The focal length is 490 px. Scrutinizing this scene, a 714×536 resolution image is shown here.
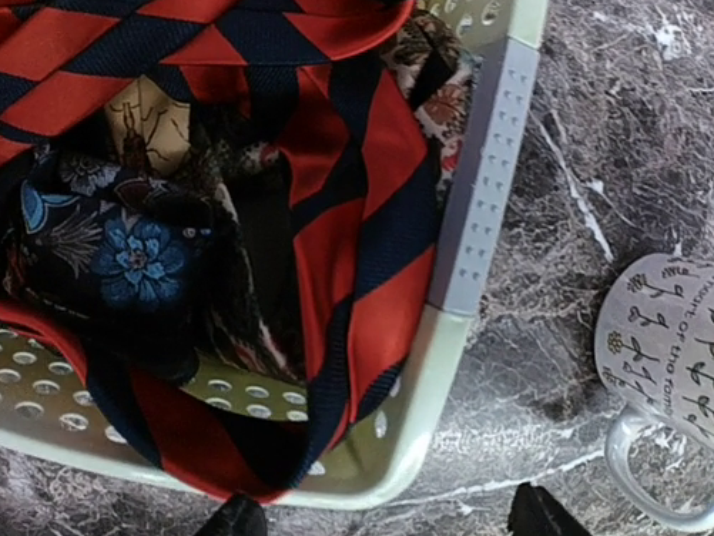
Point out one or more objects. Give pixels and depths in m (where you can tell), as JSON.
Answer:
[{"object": "red-and-black striped tie", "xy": [220, 99]}, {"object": "pale green basket", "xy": [483, 170], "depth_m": 0.126}, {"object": "dark floral tie", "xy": [134, 255]}]

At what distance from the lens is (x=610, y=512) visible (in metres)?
0.278

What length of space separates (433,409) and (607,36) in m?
0.216

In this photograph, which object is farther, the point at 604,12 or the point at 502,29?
the point at 604,12

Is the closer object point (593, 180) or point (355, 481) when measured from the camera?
point (355, 481)

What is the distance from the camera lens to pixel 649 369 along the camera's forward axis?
0.196 metres

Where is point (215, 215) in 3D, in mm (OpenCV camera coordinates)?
(-42, -15, 142)

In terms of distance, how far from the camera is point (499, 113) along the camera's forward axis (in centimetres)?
12.5

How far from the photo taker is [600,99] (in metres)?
0.223

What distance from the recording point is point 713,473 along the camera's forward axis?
307 millimetres

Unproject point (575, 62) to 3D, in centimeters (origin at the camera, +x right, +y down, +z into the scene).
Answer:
(11.0, -10.4, 21.6)

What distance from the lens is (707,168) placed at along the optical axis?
249mm

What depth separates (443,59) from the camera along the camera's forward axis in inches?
5.84

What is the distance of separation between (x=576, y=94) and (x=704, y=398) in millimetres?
157

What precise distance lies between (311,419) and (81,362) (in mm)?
58

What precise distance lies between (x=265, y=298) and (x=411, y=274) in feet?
0.138

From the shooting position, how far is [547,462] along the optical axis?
25.3 cm
